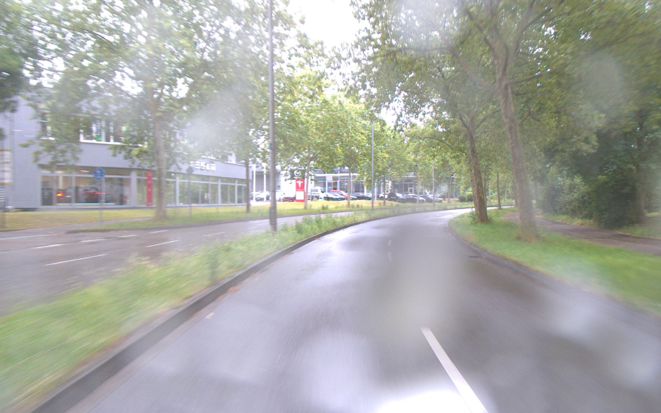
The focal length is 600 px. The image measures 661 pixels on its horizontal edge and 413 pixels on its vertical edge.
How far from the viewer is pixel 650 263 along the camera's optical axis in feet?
43.0

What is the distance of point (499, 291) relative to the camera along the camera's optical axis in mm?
10490

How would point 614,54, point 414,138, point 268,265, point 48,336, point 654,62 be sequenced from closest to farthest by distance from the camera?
point 48,336, point 268,265, point 654,62, point 614,54, point 414,138

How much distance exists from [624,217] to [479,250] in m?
15.4

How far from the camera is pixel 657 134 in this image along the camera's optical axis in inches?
1056

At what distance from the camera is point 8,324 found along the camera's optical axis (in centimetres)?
569

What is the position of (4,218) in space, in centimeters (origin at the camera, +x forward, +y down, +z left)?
(3020, 55, 1632)

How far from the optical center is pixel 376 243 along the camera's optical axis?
70.8 feet

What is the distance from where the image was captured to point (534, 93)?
73.2 ft

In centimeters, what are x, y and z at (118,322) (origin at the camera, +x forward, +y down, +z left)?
(602, 111, 213)

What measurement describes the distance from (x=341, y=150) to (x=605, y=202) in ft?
145

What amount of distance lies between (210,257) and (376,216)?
38119 mm

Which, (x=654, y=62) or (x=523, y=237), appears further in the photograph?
(x=523, y=237)

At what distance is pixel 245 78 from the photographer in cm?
3545

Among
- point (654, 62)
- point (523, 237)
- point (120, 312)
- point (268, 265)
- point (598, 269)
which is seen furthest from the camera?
point (523, 237)

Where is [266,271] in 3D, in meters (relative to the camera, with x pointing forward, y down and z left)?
(12.49, 1.29, 1.33)

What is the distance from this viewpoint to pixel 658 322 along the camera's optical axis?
7612 mm

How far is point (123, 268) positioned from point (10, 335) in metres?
4.35

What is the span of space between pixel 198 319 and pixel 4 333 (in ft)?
8.79

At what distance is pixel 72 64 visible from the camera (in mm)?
28497

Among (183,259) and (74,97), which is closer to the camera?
(183,259)

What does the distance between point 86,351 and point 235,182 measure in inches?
2582
